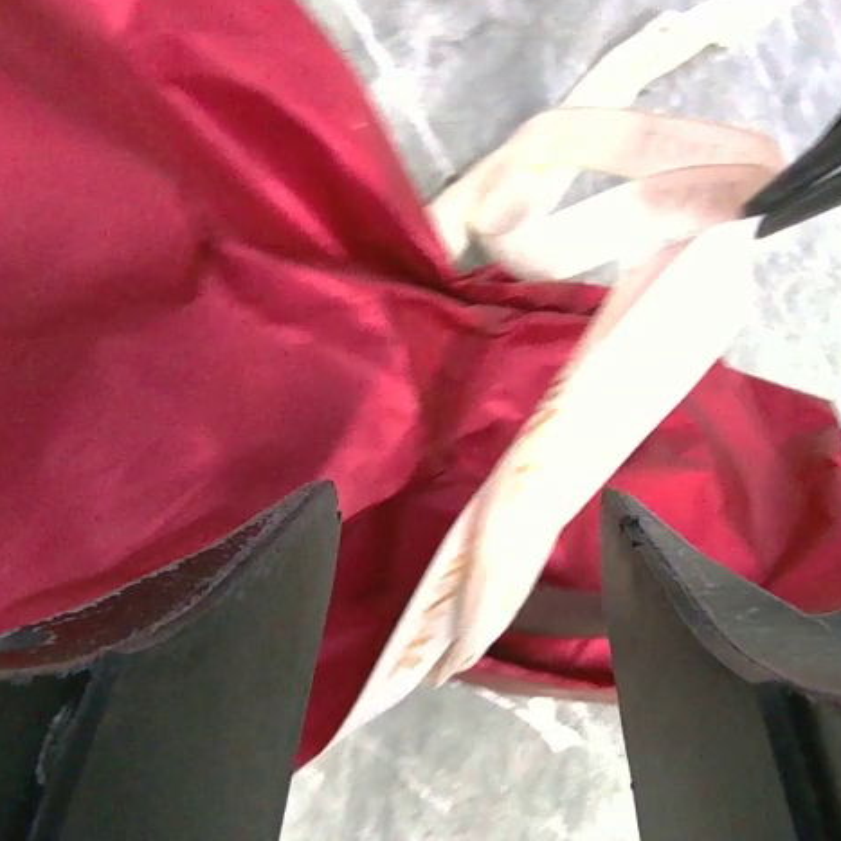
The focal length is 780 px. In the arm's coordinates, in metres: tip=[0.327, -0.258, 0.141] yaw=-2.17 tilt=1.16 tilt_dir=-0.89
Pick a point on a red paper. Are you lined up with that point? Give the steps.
Red paper: at (217, 337)
Spot straight below the gripper: (267, 524)
Error right in the picture ≈ -0.036 m
Error up in the picture ≈ 0.041 m
Picture right, in the arm's axes = (cos(yaw), sin(yaw)) = (cos(-2.17), sin(-2.17)) = (-0.564, -0.826)
Picture up, in the arm's axes = (-sin(yaw), cos(yaw)) = (0.826, -0.564)
Move = error right × picture right + error up × picture up = -0.036 × (-0.564, -0.826) + 0.041 × (0.826, -0.564) = (0.054, 0.007) m
New position = tip + move = (0.327, -0.258) + (0.054, 0.007) = (0.381, -0.251) m
Distance to move = √(0.054² + 0.007²) = 0.054 m
Lined up (within 0.02 m)? 0.054 ≥ 0.02, so no
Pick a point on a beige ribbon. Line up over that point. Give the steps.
Beige ribbon: at (560, 452)
Spot straight below the gripper: (267, 524)
Error right in the picture ≈ 0.046 m
Error up in the picture ≈ 0.017 m
Picture right, in the arm's axes = (cos(yaw), sin(yaw)) = (cos(-2.17), sin(-2.17)) = (-0.564, -0.826)
Picture up, in the arm's axes = (-sin(yaw), cos(yaw)) = (0.826, -0.564)
Move = error right × picture right + error up × picture up = 0.046 × (-0.564, -0.826) + 0.017 × (0.826, -0.564) = (-0.012, -0.048) m
New position = tip + move = (0.327, -0.258) + (-0.012, -0.048) = (0.315, -0.306) m
Distance to move = √((-0.012)² + (-0.048)²) = 0.049 m
Lined up already (within 0.02 m)? 0.049 ≥ 0.02, so no
